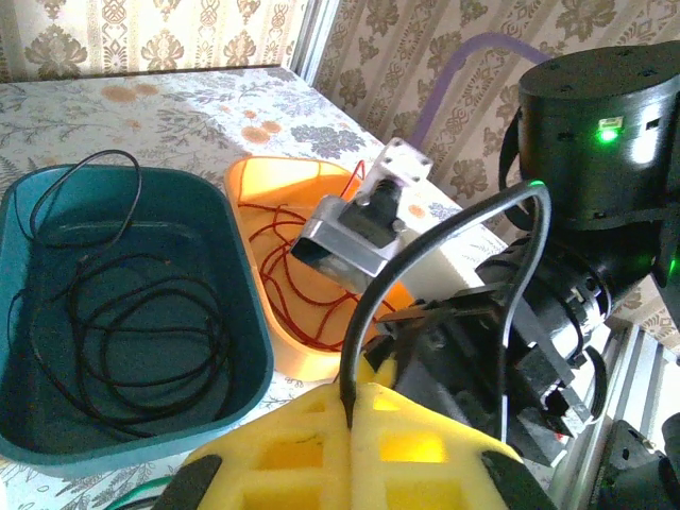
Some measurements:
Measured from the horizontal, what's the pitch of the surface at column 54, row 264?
3 deg.

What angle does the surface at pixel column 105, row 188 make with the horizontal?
82 deg.

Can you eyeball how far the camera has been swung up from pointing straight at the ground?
48 deg.

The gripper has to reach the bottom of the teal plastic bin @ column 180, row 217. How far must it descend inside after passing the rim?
64 mm.

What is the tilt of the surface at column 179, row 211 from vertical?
7 deg.

